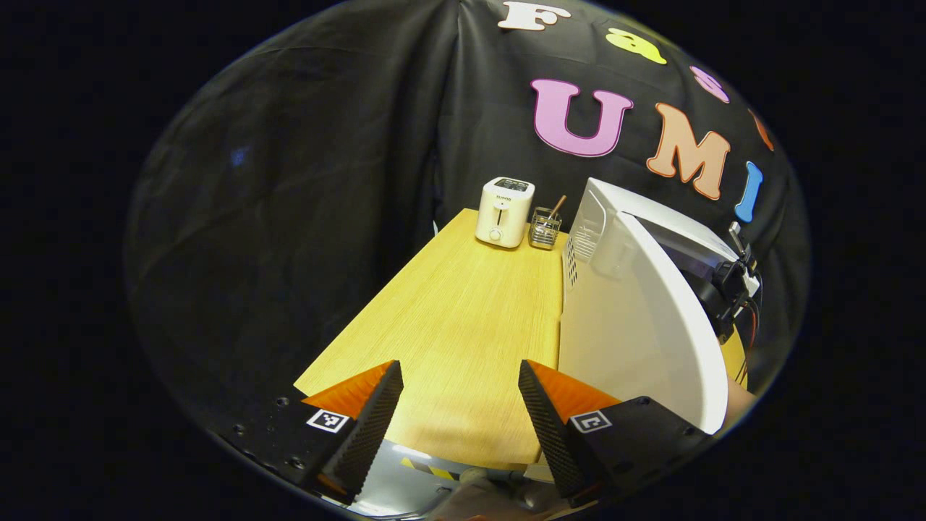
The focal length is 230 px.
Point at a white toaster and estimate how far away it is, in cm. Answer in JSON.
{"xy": [506, 200], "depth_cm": 51.2}
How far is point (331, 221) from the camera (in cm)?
42.0
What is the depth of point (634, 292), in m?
0.171
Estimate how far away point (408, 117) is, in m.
0.537
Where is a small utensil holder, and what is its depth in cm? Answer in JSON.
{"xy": [545, 223], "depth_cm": 59.5}
